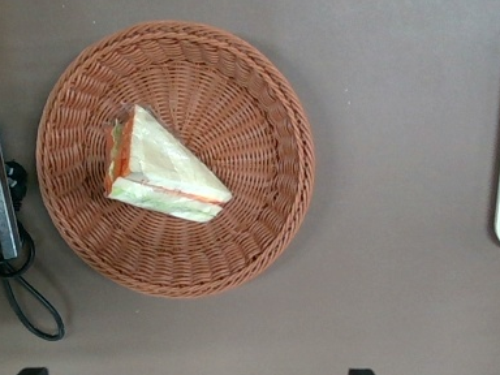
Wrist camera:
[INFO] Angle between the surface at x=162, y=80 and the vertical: 86°
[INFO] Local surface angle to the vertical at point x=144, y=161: 18°
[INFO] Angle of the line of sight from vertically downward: 13°
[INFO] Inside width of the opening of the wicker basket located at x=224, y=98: 27.4 centimetres
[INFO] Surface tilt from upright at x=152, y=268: 35°
